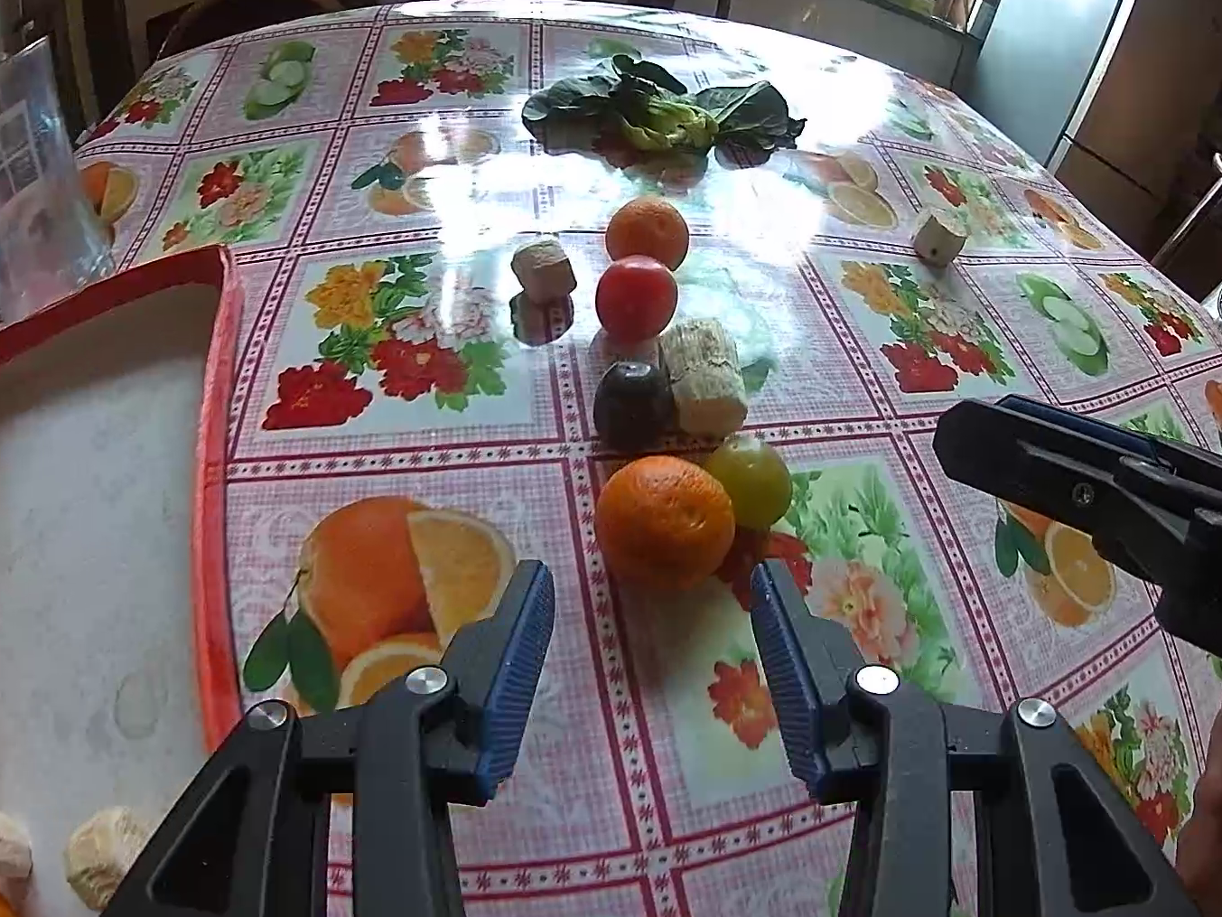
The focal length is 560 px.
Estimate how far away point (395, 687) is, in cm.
7.3
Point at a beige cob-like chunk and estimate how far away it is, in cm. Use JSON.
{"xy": [701, 353], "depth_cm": 17.6}
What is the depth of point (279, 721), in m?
0.062
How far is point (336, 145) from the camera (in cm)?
26.4
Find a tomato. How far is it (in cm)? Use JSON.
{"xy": [635, 300], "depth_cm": 19.4}
